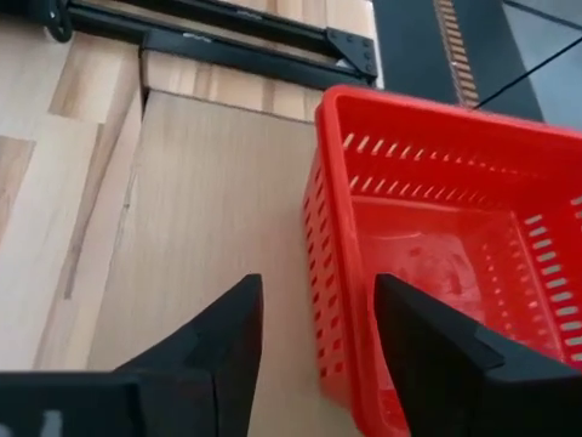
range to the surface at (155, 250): 0.164 meters
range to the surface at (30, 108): 0.328 meters
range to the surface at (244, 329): 0.074 meters
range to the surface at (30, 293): 0.270 meters
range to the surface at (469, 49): 2.202 meters
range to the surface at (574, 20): 2.766 meters
